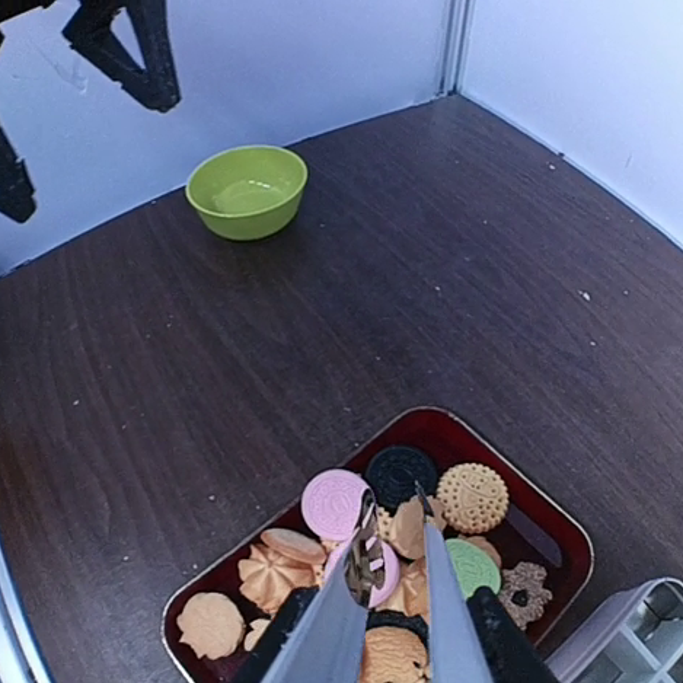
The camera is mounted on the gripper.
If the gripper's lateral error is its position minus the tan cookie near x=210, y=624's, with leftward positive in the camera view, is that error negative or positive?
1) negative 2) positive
1)
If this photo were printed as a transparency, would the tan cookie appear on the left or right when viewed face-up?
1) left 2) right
1)
